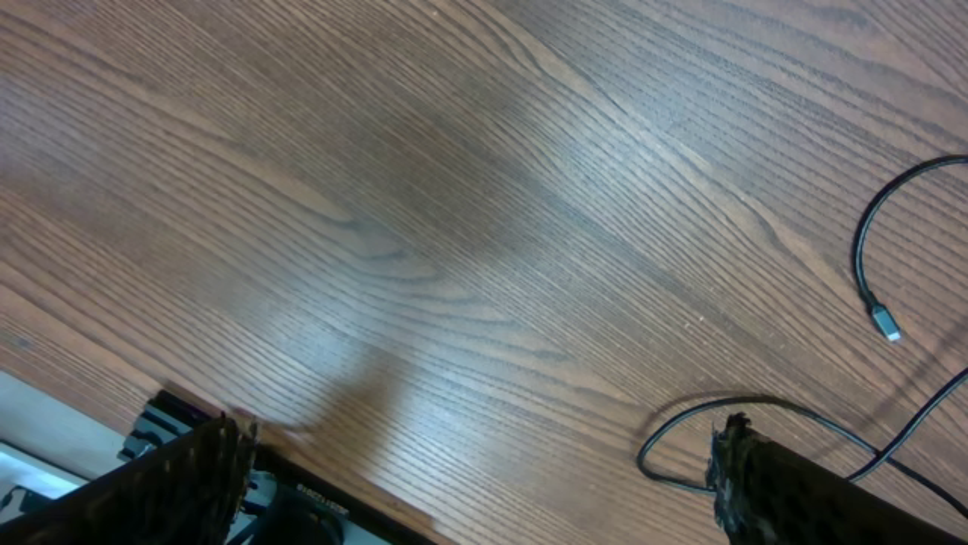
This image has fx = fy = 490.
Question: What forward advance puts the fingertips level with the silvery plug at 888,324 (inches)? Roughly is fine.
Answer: 9 inches

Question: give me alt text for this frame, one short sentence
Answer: A wood-grain surface seen between two dark, ragged-tipped gripper fingers.

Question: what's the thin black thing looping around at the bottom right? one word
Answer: cable

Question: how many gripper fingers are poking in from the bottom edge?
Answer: two

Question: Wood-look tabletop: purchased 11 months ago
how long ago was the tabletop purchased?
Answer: 11 months ago

